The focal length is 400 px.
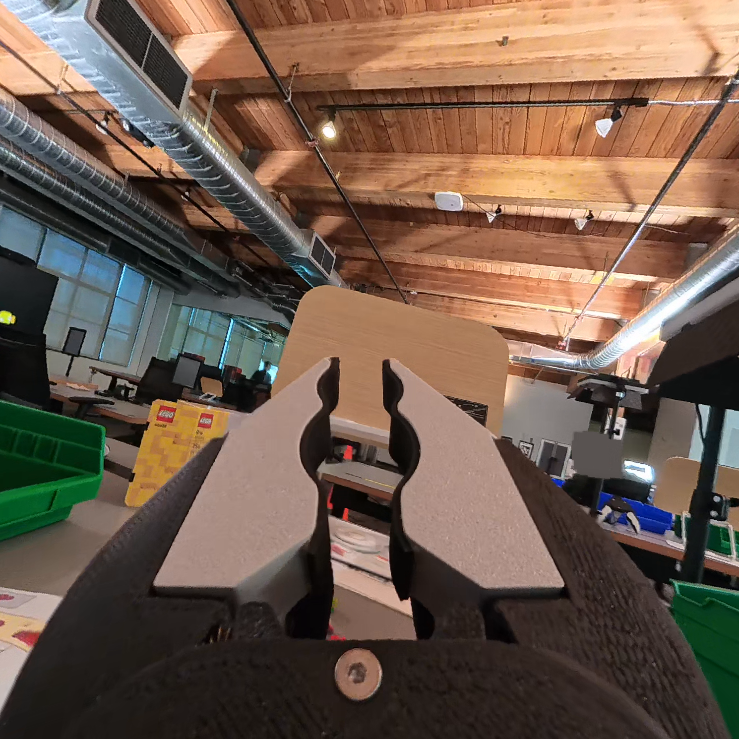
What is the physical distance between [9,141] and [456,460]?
6.396 m

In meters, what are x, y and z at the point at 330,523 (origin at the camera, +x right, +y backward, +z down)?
(-0.062, -0.608, 0.244)

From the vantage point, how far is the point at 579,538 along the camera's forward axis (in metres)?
0.070

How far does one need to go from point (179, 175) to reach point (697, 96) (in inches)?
186.65

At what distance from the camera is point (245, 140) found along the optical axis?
14.206 feet

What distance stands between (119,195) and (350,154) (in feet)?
9.919

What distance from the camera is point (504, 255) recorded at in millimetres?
4690

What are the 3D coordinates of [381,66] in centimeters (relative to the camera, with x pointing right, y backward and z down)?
(7.3, -262.0, -185.9)

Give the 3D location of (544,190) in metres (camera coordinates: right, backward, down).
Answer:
(1.440, -3.430, -1.454)

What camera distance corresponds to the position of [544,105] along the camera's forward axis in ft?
9.464

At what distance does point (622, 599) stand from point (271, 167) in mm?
4901

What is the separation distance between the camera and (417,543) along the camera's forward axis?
0.226 feet

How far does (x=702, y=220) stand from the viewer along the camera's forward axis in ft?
12.403

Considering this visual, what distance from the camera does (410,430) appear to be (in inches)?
3.87

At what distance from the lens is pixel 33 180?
4819 millimetres

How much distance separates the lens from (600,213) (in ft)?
13.055
